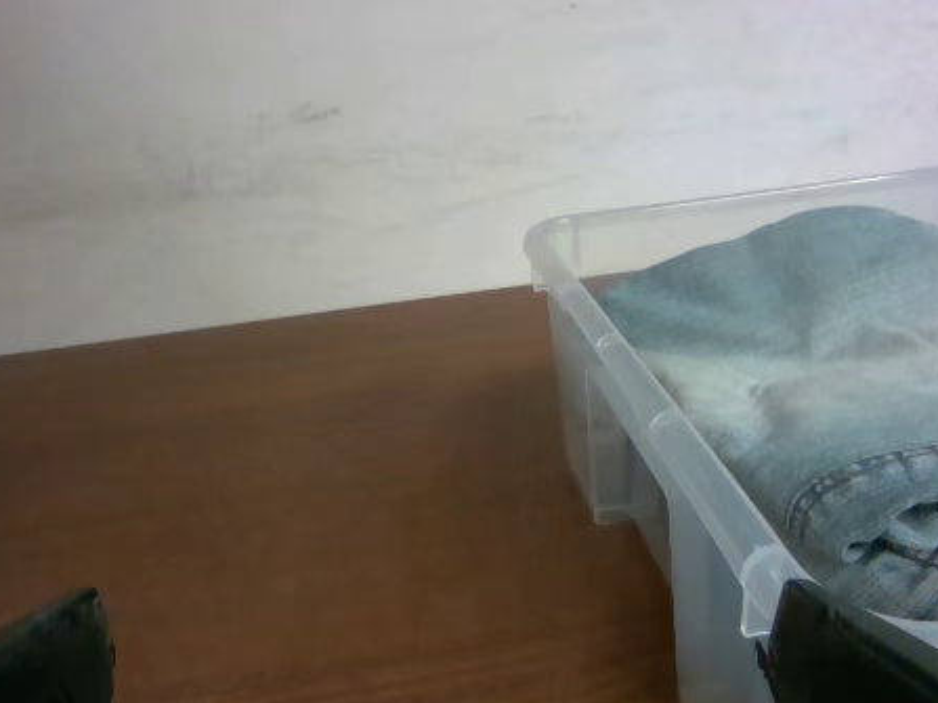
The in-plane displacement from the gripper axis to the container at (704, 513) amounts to 62 millimeters to the right and 28 millimeters down.
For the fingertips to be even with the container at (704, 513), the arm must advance 62 millimeters.
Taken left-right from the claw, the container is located 62 millimeters to the right.
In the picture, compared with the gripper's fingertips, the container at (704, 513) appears higher.
